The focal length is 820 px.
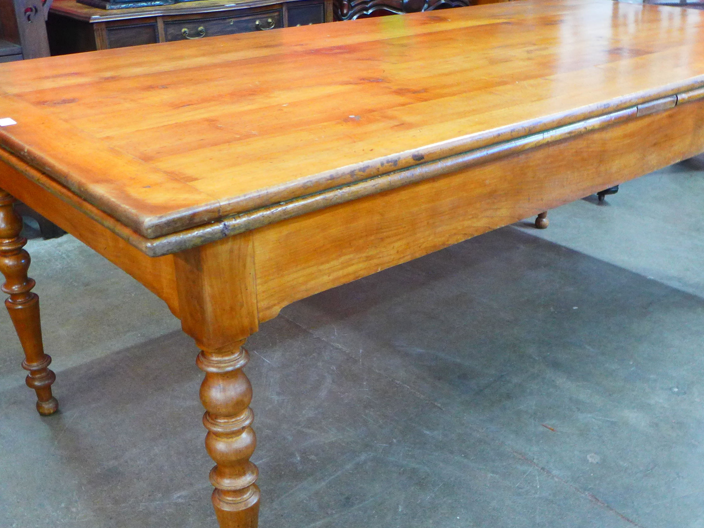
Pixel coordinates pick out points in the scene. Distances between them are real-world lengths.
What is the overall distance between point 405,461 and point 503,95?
0.87 metres

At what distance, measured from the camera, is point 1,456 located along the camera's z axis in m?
1.96

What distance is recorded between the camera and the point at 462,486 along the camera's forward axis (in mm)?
1825

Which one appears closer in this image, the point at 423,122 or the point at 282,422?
the point at 423,122

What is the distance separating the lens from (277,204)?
3.80 feet

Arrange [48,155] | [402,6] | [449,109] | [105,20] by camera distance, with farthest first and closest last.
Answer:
[402,6], [105,20], [449,109], [48,155]

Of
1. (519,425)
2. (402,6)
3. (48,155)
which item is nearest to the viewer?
(48,155)

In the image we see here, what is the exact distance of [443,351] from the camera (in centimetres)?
237

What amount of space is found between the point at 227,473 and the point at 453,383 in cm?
98

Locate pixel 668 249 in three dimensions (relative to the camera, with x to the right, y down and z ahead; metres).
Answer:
(1.20, -0.06, 3.06)

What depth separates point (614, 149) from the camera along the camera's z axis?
173cm

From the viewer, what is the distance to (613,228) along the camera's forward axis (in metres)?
3.25

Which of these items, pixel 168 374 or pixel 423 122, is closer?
pixel 423 122

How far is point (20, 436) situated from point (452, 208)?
4.13 ft

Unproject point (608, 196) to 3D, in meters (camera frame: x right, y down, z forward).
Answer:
(1.14, -0.30, 3.60)

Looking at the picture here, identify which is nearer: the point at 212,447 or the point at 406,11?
the point at 212,447

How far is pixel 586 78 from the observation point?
1.76 m

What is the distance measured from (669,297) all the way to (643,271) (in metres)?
0.21

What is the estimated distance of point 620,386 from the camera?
2190 mm

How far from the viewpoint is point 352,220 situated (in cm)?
129

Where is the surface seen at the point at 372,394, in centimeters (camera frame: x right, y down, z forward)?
(5, 35, 217)

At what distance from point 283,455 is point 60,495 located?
19.7 inches

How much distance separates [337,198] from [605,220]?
2.37 m
